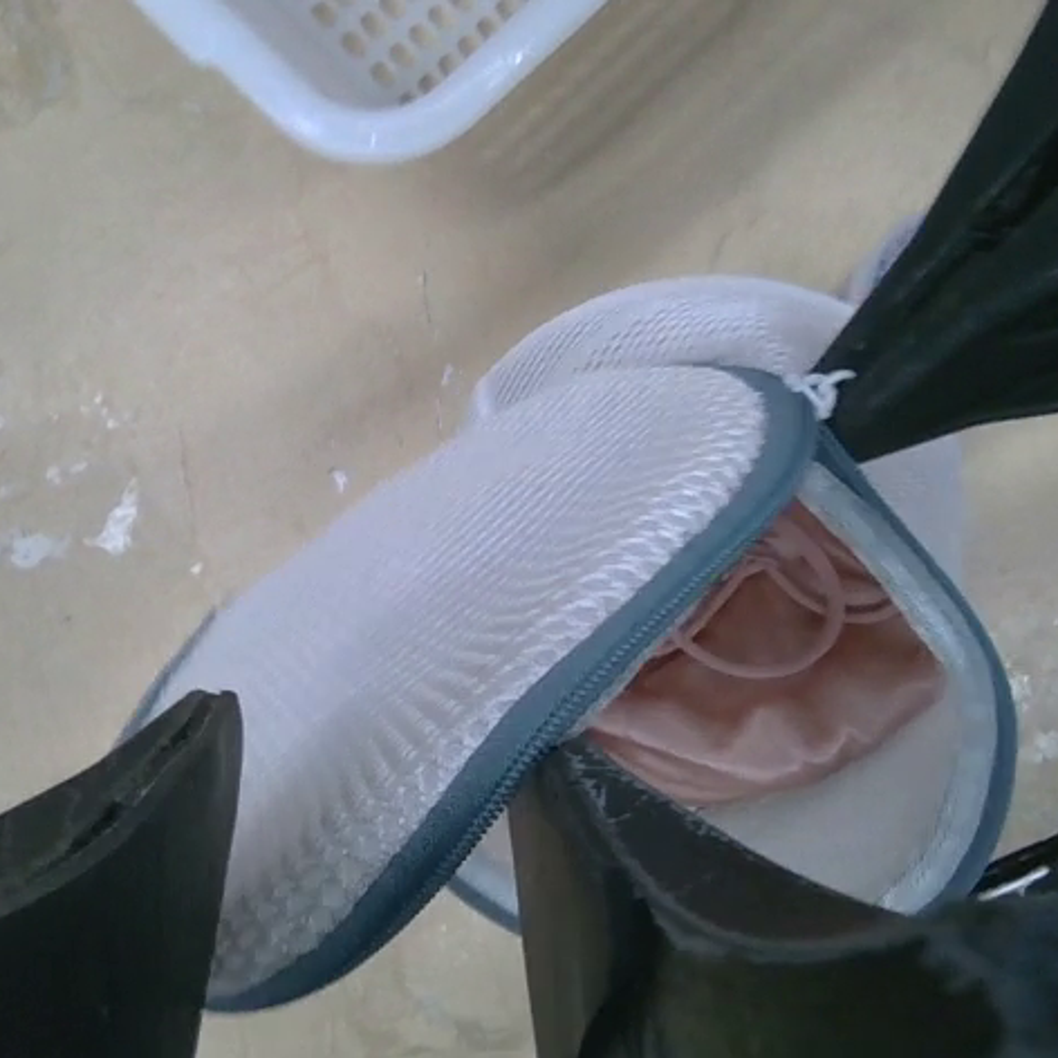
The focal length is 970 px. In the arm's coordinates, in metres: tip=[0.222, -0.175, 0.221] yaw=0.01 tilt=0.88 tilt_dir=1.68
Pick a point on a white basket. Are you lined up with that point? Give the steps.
White basket: at (375, 77)
Where the gripper would land, going straight down: (371, 704)
Gap right in the image ~ -0.031 m
Gap up in the image ~ 0.201 m
Image right, in the arm's axes = (cos(yaw), sin(yaw)) = (cos(0.01), sin(0.01)) = (1.000, 0.010)
Image up, in the arm's axes = (-sin(yaw), cos(yaw)) = (-0.010, 1.000)
Move = gap right * image right + gap up * image up = -0.031 * (1.000, 0.010) + 0.201 * (-0.010, 1.000) = (-0.033, 0.201) m
Target = tip + move = (0.222, -0.175) + (-0.033, 0.201) = (0.189, 0.026) m
Length of the move = sqrt((-0.033)**2 + 0.201**2) = 0.204 m
Lined up (within 0.02 m)? 0.204 >= 0.02, so no
